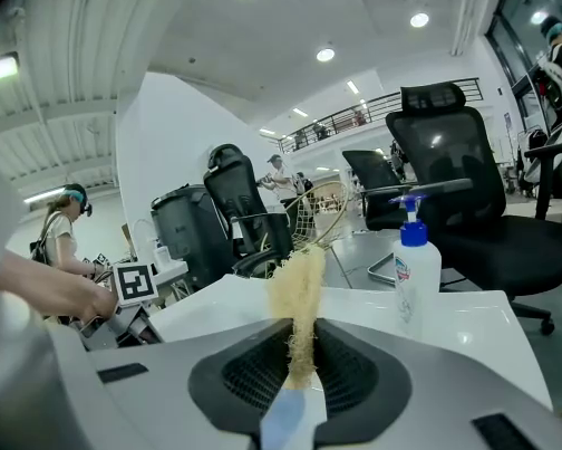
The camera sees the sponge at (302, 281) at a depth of 4.3 in.
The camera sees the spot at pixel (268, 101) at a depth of 228.9 in.
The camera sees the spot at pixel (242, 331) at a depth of 3.2 in.
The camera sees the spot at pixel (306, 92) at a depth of 205.8 in.
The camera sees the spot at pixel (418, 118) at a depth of 22.4 in.
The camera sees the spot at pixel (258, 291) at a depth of 15.8 in.
